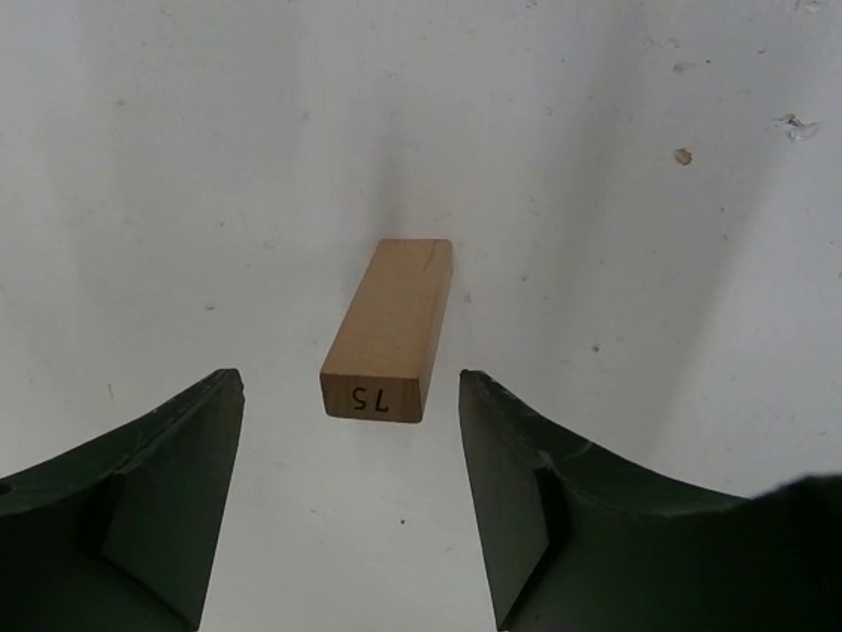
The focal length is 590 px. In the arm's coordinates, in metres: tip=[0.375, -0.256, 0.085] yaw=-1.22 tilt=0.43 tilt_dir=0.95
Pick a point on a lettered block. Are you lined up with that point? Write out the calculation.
Lettered block: pixel (379, 363)
Spot straight below the gripper: (345, 382)
Gap right in the picture ≈ 0.009 m
Gap up in the picture ≈ 0.008 m
Picture right, in the arm's axes = (cos(yaw), sin(yaw)) = (cos(-1.22), sin(-1.22)) = (0.344, -0.939)
Picture up, in the arm's axes = (-sin(yaw), cos(yaw)) = (0.939, 0.344)
Move = gap right × picture right + gap up × picture up = 0.009 × (0.344, -0.939) + 0.008 × (0.939, 0.344) = (0.011, -0.006) m
Target = tip + move = (0.375, -0.256) + (0.011, -0.006) = (0.386, -0.262) m
Distance to move = √(0.011² + (-0.006)²) = 0.013 m
Lined up (within 0.02 m)? 0.013 < 0.02, so yes
